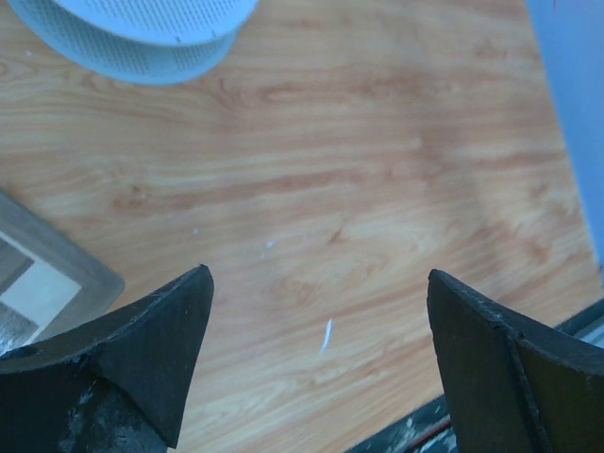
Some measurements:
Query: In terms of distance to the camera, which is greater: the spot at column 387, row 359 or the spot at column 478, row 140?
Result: spot at column 478, row 140
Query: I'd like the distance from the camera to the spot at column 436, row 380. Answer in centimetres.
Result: 45.6
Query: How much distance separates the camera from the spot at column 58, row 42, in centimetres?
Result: 33.1
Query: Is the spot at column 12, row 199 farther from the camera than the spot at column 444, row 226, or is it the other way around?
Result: spot at column 444, row 226
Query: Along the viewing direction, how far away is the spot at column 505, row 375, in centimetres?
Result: 8.6
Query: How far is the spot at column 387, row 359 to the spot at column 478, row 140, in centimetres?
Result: 33.8
